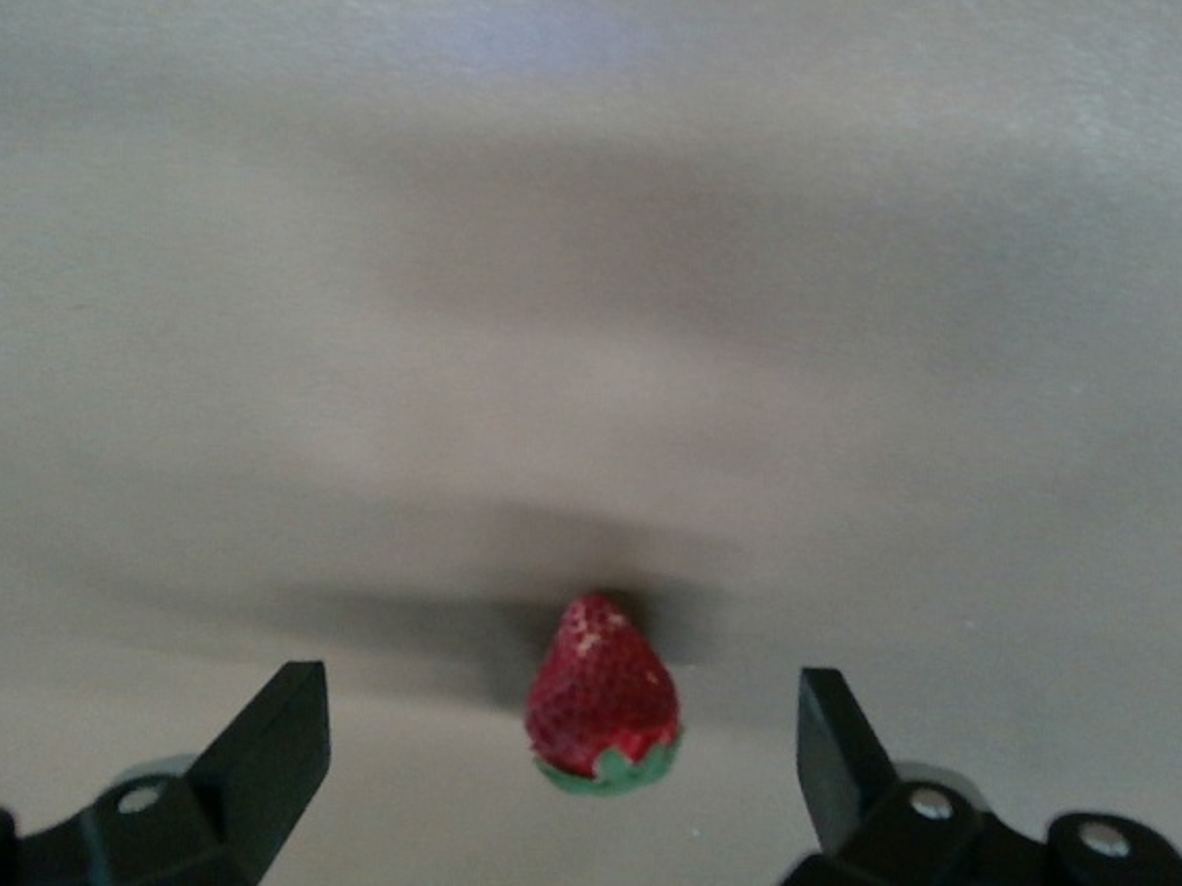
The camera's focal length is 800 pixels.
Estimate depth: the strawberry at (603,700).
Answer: 14.8 centimetres
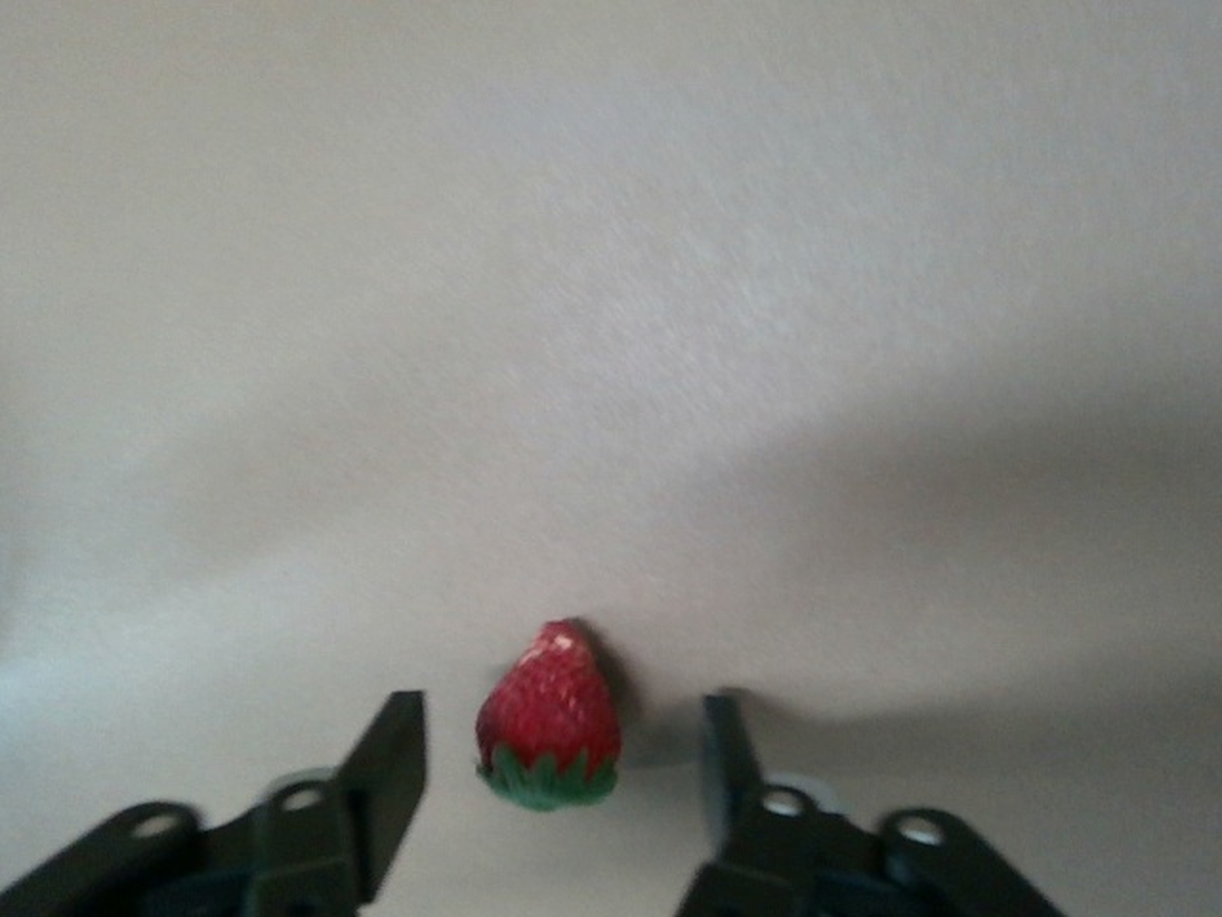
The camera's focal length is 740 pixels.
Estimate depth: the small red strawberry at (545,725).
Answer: 14.9 centimetres
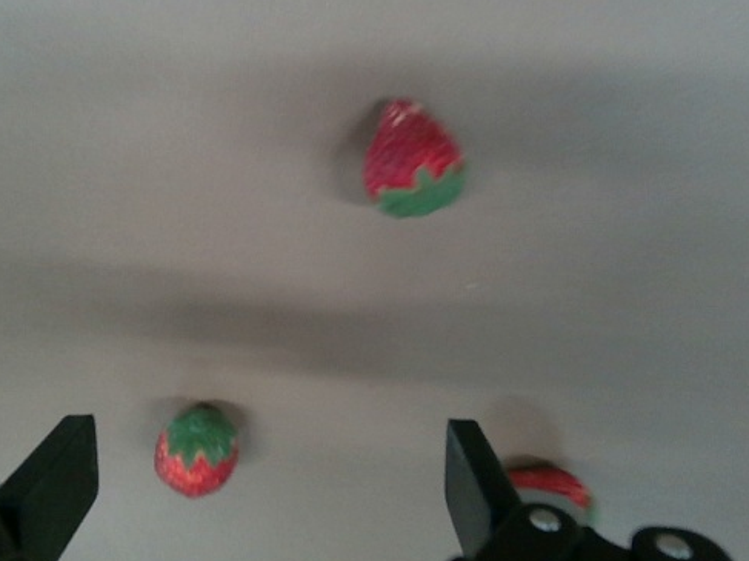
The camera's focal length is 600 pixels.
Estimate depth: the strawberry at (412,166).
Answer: 17.5 centimetres
